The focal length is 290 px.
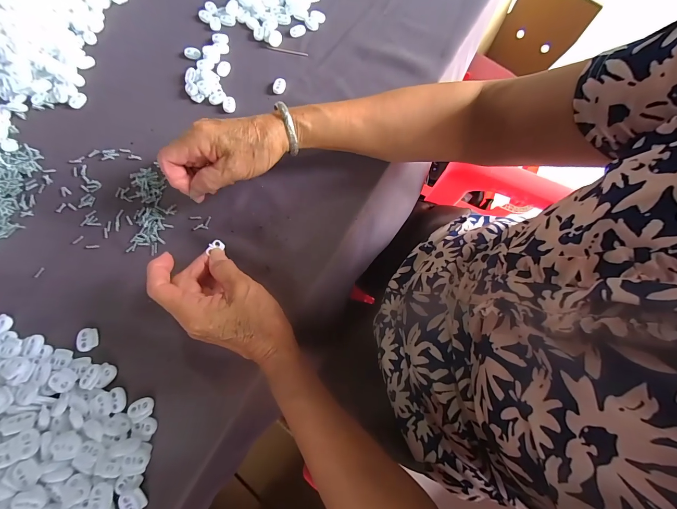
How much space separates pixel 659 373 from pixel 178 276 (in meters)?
0.33

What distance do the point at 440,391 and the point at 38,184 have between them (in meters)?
0.51

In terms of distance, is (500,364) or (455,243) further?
(455,243)

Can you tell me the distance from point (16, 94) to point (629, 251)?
656 millimetres

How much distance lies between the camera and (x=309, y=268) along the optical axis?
31.7cm

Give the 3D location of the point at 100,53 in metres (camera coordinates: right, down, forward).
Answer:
(-0.333, -0.281, 0.408)

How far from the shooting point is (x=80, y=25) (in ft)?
1.36

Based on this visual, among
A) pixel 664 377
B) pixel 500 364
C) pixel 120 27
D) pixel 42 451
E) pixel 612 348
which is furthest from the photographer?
pixel 120 27

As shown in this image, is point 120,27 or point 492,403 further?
point 120,27

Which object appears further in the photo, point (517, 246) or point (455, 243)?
point (455, 243)

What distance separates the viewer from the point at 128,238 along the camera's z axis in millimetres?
328

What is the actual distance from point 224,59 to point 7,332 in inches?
16.00

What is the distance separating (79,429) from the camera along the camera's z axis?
26.1cm

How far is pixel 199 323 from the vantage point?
0.775ft

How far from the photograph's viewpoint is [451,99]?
306 millimetres

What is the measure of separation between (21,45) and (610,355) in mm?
701

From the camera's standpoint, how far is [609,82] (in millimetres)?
210

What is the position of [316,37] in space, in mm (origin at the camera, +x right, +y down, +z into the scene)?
(-31, -311, 419)

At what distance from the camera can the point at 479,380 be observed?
231 millimetres

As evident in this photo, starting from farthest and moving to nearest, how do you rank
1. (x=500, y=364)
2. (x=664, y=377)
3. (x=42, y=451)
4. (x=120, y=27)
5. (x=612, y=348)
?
(x=120, y=27) → (x=42, y=451) → (x=500, y=364) → (x=612, y=348) → (x=664, y=377)

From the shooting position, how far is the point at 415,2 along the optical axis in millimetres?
439

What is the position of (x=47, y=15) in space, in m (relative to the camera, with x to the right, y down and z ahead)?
(-0.403, -0.331, 0.404)

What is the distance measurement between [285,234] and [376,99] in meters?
0.17
